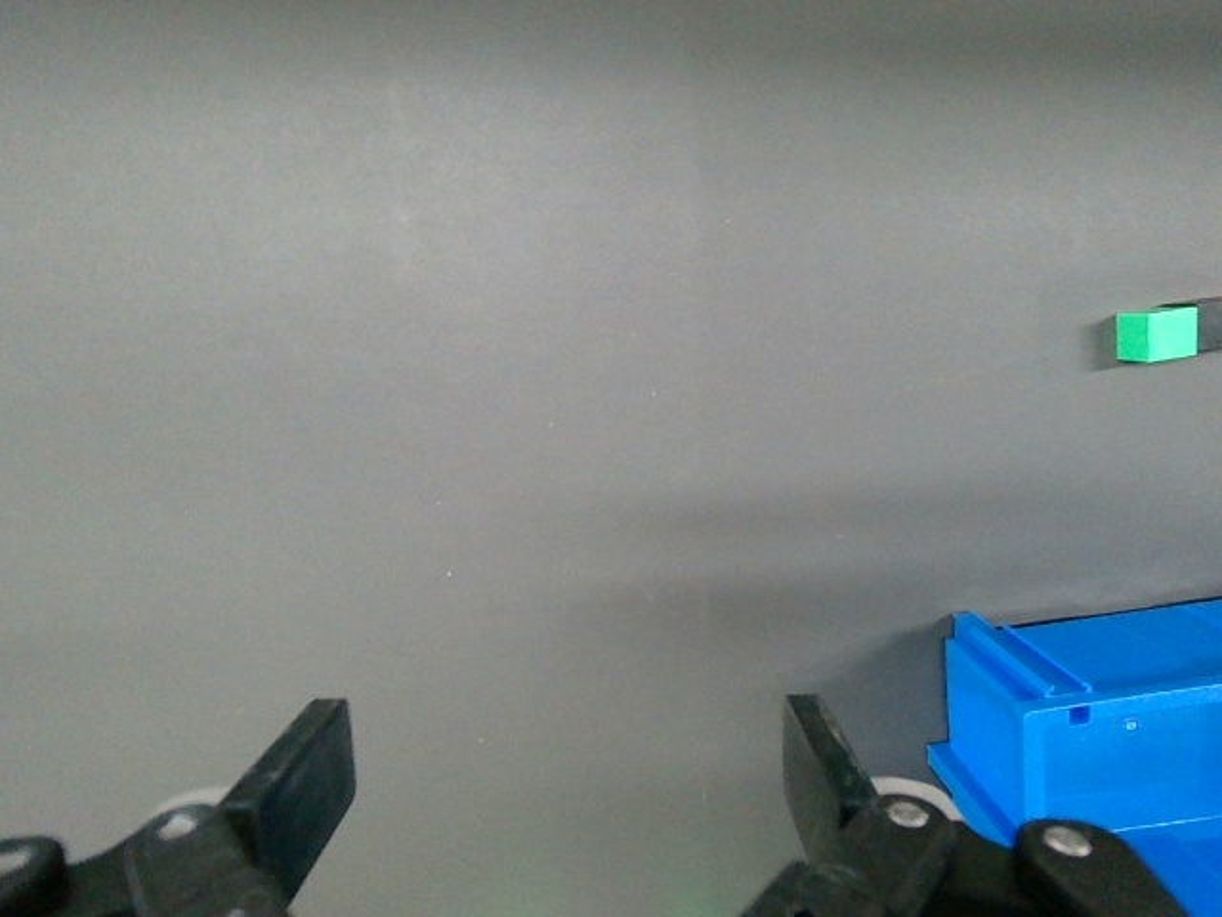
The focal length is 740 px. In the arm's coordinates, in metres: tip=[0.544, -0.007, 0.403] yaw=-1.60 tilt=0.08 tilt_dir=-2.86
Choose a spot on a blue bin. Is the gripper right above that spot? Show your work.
Blue bin: at (1083, 717)
Going straight down, the gripper lands at: (590, 463)
Error right in the picture: about 0.306 m
Error up in the picture: about -0.148 m
Picture right, in the arm's axes = (cos(yaw), sin(yaw)) = (cos(-1.60), sin(-1.60)) = (-0.029, -1.000)
Picture up, in the arm's axes = (-sin(yaw), cos(yaw)) = (1.000, -0.029)
Move = error right * picture right + error up * picture up = 0.306 * (-0.029, -1.000) + (-0.148) * (1.000, -0.029) = (-0.157, -0.302) m
Target = tip + move = (0.544, -0.007) + (-0.157, -0.302) = (0.387, -0.309) m
Distance to move = sqrt((-0.157)^2 + (-0.302)^2) = 0.340 m
Lined up (within 0.02 m)? 0.340 >= 0.02, so no
